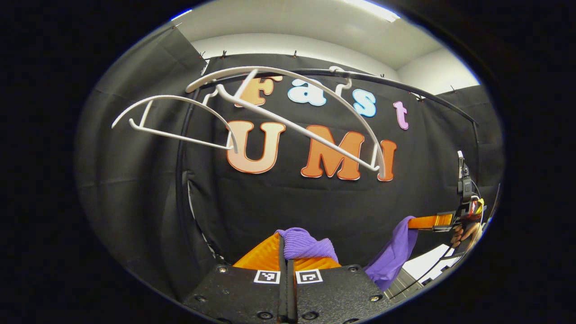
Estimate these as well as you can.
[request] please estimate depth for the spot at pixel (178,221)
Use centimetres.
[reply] 54.3 centimeters
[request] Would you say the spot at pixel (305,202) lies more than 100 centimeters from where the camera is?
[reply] No
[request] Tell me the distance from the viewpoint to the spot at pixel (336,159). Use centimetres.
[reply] 73.3 centimeters
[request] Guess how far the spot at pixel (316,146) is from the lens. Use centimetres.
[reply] 72.9 centimeters
